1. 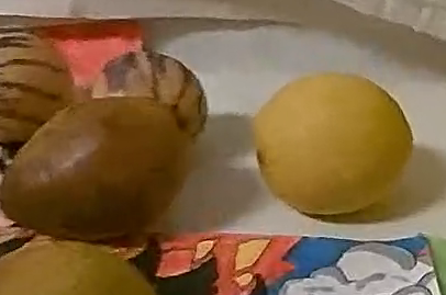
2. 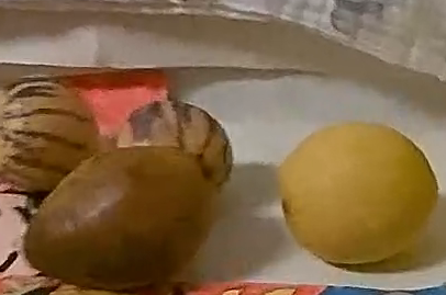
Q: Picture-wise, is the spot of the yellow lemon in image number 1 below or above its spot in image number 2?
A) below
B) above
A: B
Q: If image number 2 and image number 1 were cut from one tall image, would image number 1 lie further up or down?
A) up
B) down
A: B
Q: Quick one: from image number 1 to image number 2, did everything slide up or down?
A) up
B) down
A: B
